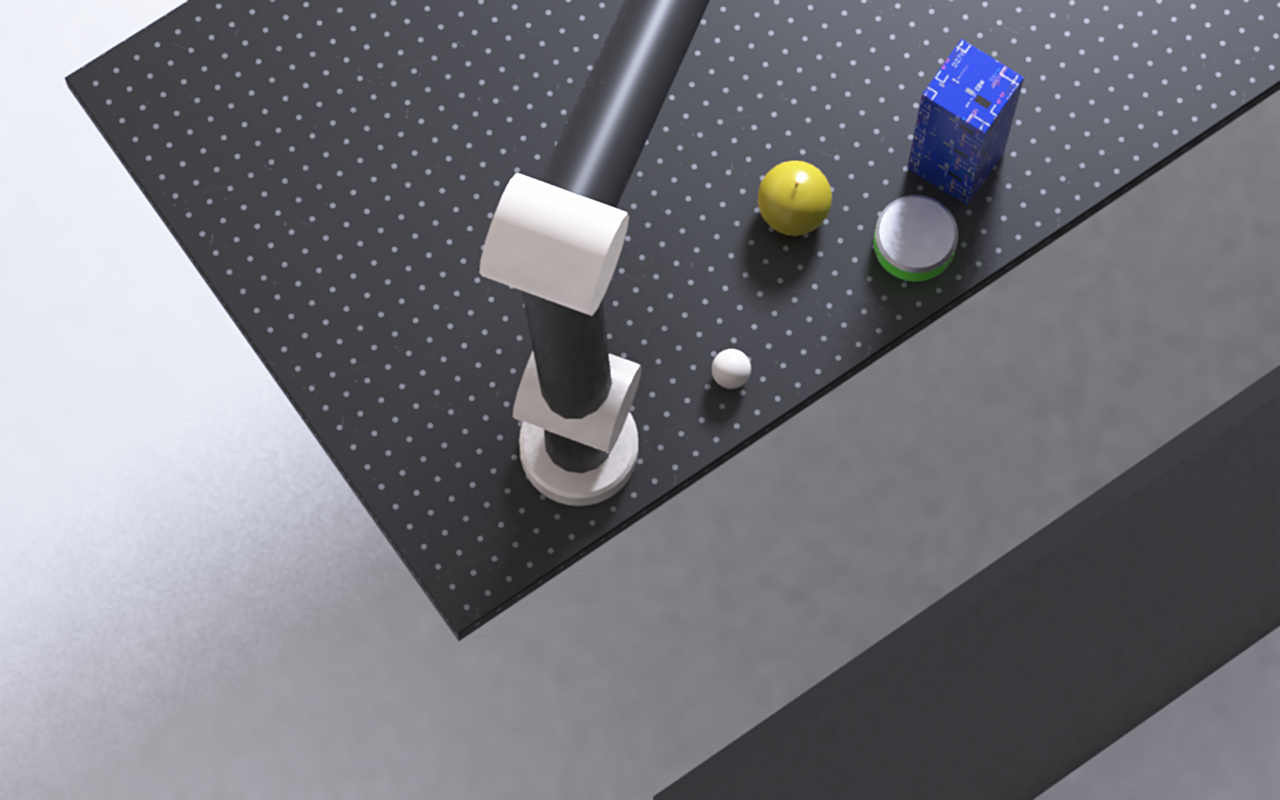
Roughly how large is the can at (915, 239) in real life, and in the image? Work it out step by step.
Real size ≈ 9.1 cm
Edge pixels: (907, 280), (924, 196)
Size in the image = √((924 − 907)² + (280 − 196)²) = 86 px
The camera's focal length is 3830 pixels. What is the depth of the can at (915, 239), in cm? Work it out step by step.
Distance = focal length × real size / size in the image = 3830 × 9.1 / 86 = 405.3 cm
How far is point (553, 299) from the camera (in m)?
3.192
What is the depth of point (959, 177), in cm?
392.5
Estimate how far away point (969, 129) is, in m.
3.801
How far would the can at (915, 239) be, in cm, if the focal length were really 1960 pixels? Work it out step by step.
Distance = focal length × real size / size in the image = 1960 × 9.1 / 86 = 207.4 cm
